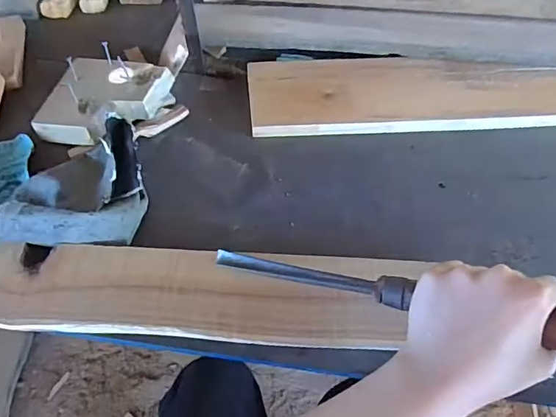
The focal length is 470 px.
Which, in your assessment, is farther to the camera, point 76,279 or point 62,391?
point 62,391

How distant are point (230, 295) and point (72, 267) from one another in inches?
5.16

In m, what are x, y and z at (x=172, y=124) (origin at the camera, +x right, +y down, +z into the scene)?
(-0.112, -0.089, 0.498)

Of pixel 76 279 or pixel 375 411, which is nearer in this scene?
pixel 375 411

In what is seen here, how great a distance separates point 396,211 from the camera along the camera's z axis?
0.448 meters

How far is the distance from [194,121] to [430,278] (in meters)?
0.311

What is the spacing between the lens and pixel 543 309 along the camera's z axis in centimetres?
27.4

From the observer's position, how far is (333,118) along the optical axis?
49.1cm

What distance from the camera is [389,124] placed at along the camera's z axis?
48.9cm

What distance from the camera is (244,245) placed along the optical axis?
41.3cm

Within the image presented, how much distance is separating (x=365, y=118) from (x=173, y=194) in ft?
0.689

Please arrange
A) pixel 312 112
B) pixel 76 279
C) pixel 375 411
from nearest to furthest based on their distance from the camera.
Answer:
pixel 375 411 < pixel 76 279 < pixel 312 112

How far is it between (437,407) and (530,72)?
43.3 cm

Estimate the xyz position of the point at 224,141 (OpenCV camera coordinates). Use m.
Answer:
(-0.056, -0.070, 0.491)

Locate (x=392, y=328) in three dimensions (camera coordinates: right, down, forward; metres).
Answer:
(0.084, 0.088, 0.348)

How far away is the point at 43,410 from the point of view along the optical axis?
101.4cm

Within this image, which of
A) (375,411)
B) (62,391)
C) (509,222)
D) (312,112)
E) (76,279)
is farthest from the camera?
(62,391)

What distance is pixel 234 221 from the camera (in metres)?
0.430

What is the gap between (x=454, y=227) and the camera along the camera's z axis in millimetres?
435

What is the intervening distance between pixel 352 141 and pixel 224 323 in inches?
9.21

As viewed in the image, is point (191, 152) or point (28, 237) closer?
point (28, 237)

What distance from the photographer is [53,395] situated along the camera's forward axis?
3.391ft

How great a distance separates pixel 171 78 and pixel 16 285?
258 mm
